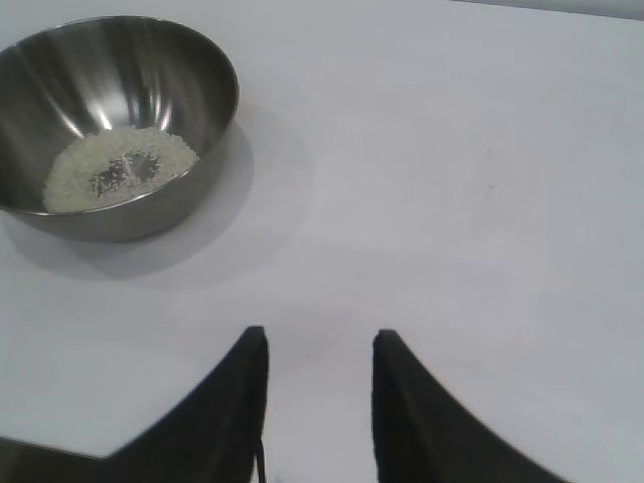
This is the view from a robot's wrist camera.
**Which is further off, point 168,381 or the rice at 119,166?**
the rice at 119,166

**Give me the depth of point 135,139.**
348 mm

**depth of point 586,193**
335 mm

